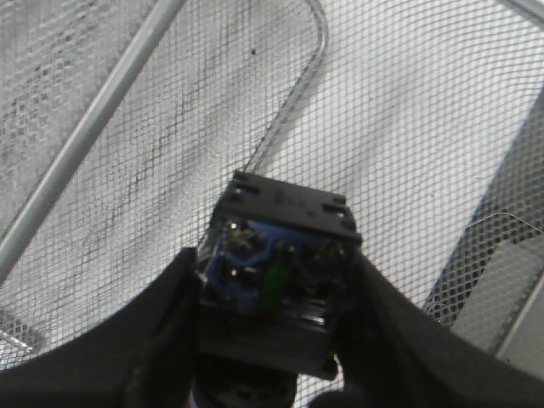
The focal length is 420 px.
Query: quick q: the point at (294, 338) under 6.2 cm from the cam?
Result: No.
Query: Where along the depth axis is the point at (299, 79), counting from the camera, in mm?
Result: 274 mm.
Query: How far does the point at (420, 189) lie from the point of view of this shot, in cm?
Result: 26.5 cm.
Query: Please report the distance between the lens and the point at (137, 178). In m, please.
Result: 0.271 m.
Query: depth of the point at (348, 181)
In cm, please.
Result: 26.7 cm.
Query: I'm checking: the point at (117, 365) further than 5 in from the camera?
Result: No.
